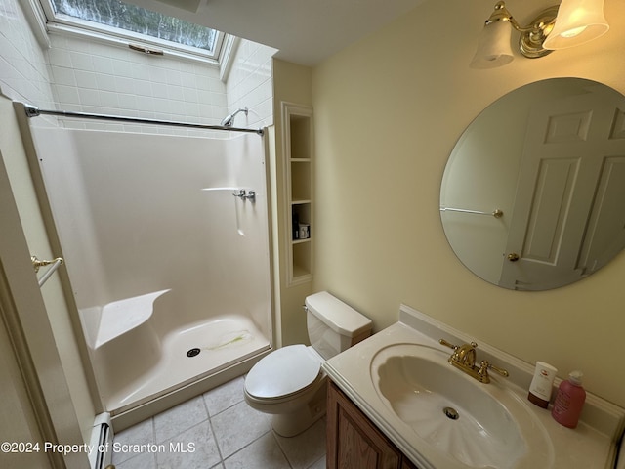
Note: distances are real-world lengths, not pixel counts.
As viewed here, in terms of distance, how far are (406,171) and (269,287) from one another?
1263mm

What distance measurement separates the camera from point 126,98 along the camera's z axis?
200 centimetres

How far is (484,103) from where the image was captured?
87cm

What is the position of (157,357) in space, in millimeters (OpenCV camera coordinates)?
(-1207, 956, 1933)

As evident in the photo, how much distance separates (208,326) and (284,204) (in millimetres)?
1527

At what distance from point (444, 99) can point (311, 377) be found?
4.83 ft

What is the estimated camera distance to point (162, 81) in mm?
2100

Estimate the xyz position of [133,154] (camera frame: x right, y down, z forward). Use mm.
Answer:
(-1436, -638, 1986)

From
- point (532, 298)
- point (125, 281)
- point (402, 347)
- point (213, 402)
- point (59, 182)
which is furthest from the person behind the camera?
point (125, 281)

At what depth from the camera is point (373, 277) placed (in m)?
1.39

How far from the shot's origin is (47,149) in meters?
1.26

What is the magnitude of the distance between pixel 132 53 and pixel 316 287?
7.74 ft

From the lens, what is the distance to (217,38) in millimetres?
2057

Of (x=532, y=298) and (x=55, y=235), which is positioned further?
(x=55, y=235)

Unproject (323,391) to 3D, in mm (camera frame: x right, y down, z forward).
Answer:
(71, 984, 1557)

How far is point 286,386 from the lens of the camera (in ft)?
4.31

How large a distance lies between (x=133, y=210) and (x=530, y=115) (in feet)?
8.19

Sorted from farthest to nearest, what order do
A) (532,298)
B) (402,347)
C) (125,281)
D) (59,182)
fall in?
(125,281), (59,182), (402,347), (532,298)

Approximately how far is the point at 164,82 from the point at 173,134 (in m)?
0.41

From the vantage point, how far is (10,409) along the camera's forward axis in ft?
1.41

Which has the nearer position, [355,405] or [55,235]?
[355,405]

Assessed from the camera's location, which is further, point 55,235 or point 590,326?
point 55,235

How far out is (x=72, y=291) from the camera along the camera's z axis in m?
1.28
